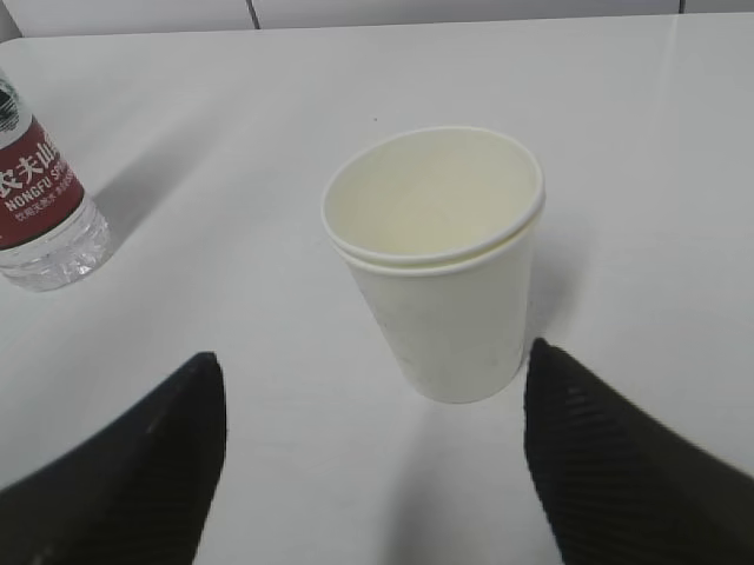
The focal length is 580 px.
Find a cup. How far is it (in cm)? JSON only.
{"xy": [430, 214], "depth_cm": 21.9}
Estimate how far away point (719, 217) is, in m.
0.28
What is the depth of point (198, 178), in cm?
41.2
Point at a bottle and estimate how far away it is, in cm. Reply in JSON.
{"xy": [53, 228], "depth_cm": 32.2}
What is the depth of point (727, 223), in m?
0.28
